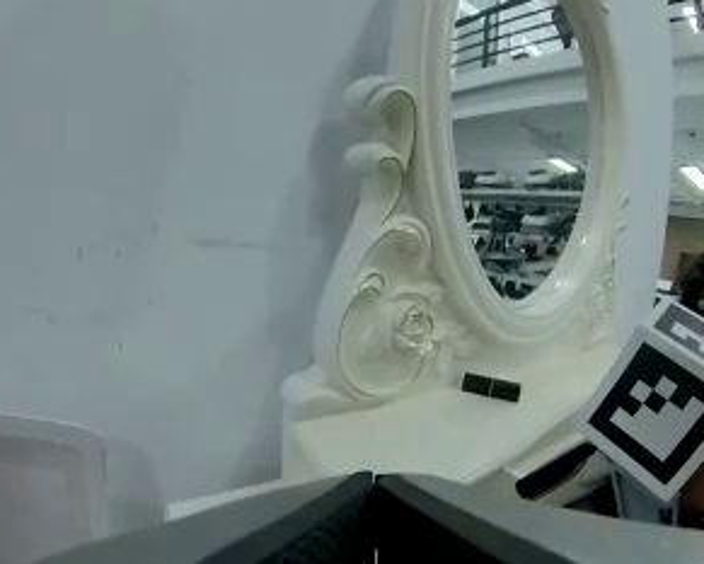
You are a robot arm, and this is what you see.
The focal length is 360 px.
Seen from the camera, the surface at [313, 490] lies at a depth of 9.2 cm.
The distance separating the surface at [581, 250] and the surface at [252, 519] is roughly 69.4 cm.
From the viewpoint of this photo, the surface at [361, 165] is 32.8 cm away.
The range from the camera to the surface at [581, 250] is 59.8 cm.
